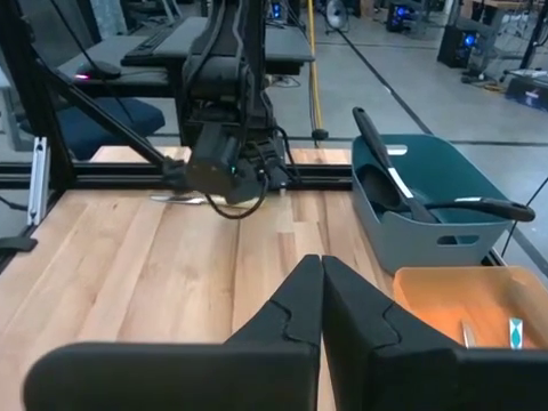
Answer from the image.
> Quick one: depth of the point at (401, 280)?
46.3 cm.
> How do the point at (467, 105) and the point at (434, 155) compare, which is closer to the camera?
The point at (434, 155).
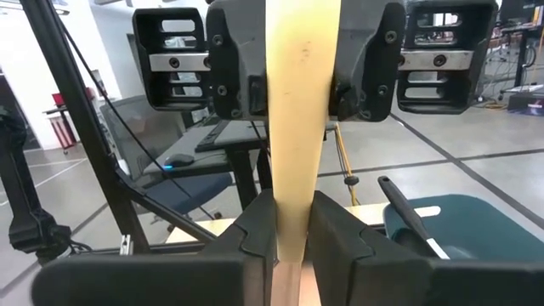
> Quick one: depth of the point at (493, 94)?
405.4 cm.
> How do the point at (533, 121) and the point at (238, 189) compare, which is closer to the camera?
The point at (238, 189).
